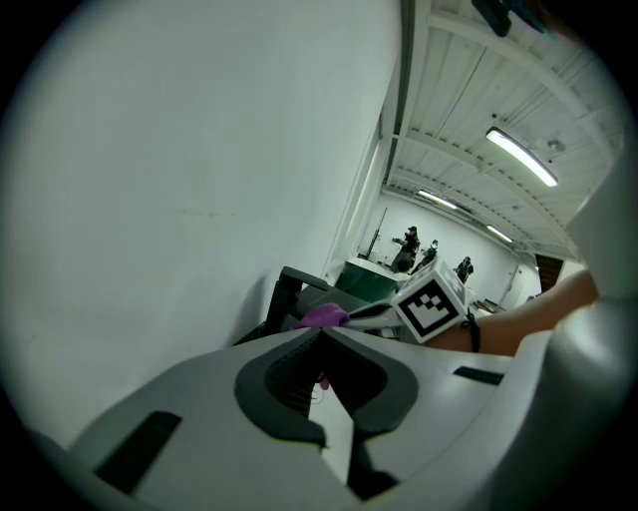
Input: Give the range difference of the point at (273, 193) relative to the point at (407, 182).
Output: -3.5 metres
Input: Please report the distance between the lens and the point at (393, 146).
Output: 2.6 metres
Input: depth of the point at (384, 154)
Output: 2.1 metres
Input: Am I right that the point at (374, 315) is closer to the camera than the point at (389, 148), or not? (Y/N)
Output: Y
